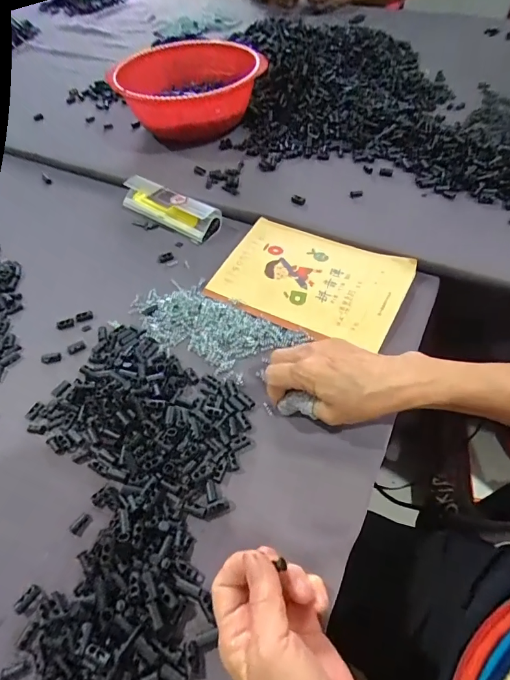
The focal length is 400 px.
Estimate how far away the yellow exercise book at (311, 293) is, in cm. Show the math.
Edges: (220, 265), (397, 313)
Actual size ≈ 21.1 cm
Apparent size = √((397 − 220)² + (313 − 265)²) = 183 px
Depth = focal length × actual size / apparent size = 400 × 21.1 / 183 = 46.1 cm
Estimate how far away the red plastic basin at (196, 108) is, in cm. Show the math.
Edges: (108, 71), (266, 70)
Actual size ≈ 25.8 cm
Apparent size = √((266 − 108)² + (71 − 70)²) = 158 px
Depth = focal length × actual size / apparent size = 400 × 25.8 / 158 = 65.3 cm
